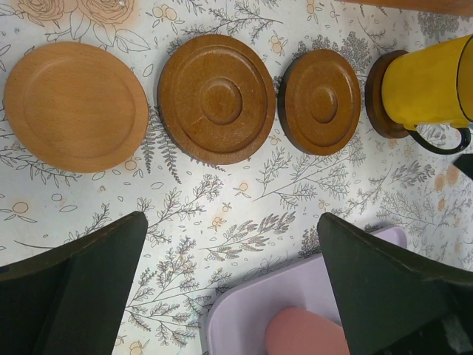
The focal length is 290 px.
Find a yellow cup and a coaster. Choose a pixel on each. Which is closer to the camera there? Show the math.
Yellow cup: at (427, 83), depth ≈ 29.2 cm
Coaster: at (217, 101), depth ≈ 24.9 cm
Compare the depths: 24.9 < 29.2
Closer to the camera: coaster
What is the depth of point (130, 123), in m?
0.217
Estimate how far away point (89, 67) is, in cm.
20.0
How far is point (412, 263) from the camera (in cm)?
8.2
